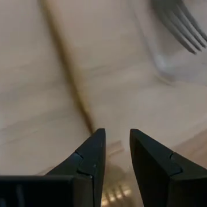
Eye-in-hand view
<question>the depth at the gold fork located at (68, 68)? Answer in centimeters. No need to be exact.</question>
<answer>Approximately 13 centimeters</answer>
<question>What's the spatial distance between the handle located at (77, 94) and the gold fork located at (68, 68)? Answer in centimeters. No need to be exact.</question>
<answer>Approximately 2 centimeters</answer>
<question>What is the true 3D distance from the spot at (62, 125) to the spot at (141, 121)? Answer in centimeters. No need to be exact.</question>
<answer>Approximately 6 centimeters</answer>
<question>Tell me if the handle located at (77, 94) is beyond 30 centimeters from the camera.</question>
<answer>No</answer>
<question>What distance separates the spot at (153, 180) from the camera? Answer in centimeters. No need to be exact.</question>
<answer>Approximately 7 centimeters</answer>
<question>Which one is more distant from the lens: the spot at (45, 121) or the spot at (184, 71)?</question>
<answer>The spot at (184, 71)</answer>
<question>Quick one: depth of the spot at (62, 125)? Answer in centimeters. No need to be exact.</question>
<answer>Approximately 14 centimeters</answer>
